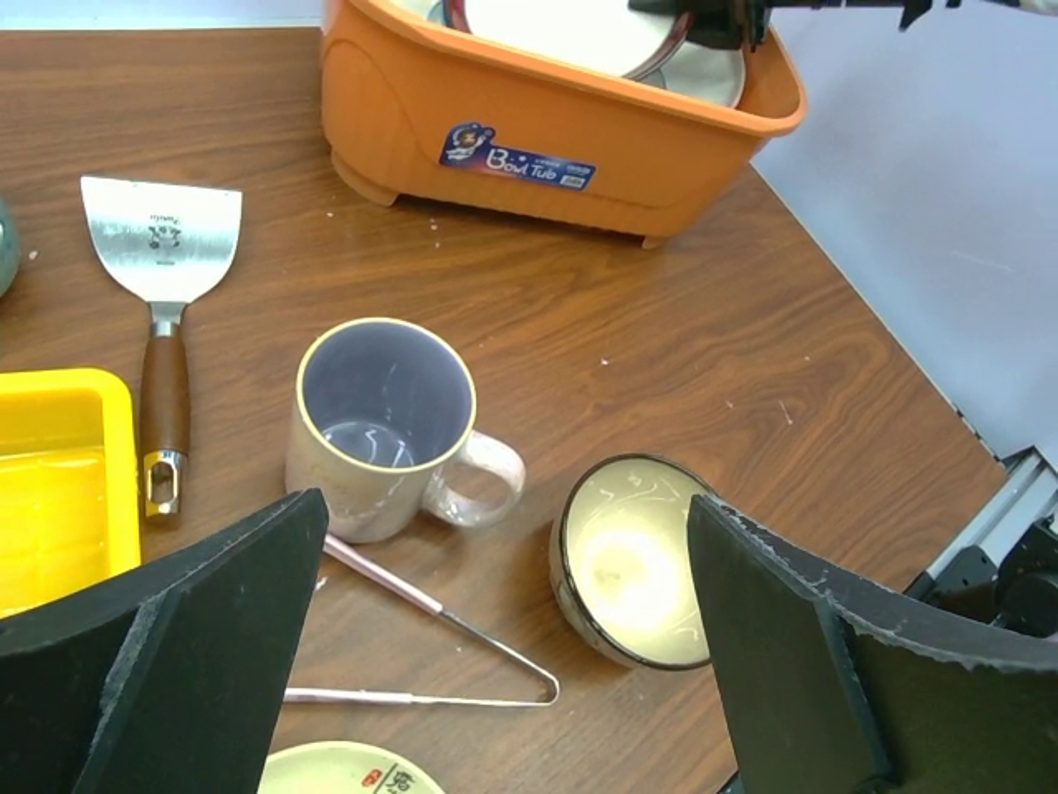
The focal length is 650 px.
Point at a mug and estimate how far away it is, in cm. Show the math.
Position in the image: (384, 396)
Edge pixels: (383, 317), (411, 519)
Size in the image = √((411 − 383)² + (519 − 317)²) = 204 px
Real size ≈ 11.5 cm
Distance from the camera = focal length × real size / size in the image = 650 × 11.5 / 204 = 36.6 cm
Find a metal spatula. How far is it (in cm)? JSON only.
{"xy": [162, 239], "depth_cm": 41.2}
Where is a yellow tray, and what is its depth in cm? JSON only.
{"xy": [68, 439], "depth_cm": 34.0}
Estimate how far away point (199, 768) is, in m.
0.092
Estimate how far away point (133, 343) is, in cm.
39.2
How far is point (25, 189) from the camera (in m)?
0.414
